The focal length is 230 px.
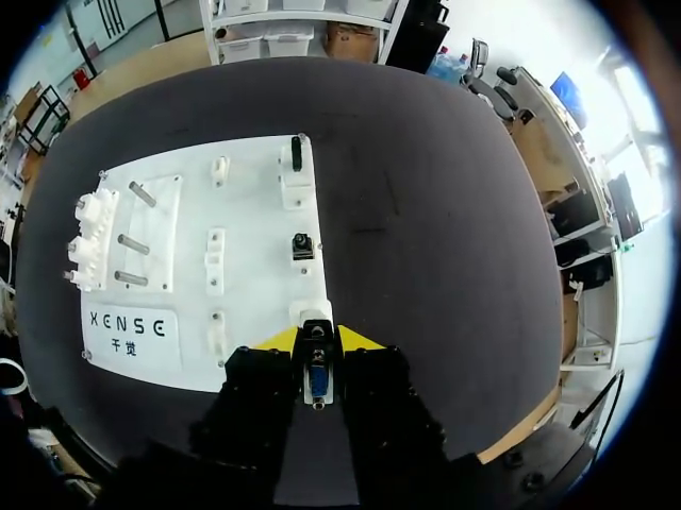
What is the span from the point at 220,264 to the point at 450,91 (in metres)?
0.510

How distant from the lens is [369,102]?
0.271 meters

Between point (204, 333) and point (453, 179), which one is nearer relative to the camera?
point (204, 333)

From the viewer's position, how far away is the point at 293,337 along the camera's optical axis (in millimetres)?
97

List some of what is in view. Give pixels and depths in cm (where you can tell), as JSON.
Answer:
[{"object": "black connector", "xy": [303, 247], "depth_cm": 17.3}, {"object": "white socket block", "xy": [312, 311]}, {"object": "multi-pin plug", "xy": [316, 370], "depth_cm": 9.4}]

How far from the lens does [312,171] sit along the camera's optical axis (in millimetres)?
192

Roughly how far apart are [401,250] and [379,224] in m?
0.034

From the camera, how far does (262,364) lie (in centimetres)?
7.2

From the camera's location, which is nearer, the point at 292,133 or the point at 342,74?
the point at 292,133

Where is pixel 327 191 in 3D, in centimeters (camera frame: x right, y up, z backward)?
(-0.1, 5.7, -22.0)

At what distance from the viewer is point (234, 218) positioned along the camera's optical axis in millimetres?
192

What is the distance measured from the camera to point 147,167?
7.52 inches

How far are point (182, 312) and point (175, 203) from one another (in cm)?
10.5

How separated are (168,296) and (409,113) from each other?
381 millimetres

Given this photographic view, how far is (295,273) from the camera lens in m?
0.188

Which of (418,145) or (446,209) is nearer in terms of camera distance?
(446,209)

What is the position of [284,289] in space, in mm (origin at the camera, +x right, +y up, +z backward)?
(-36, -34, -183)

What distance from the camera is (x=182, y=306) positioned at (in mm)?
164
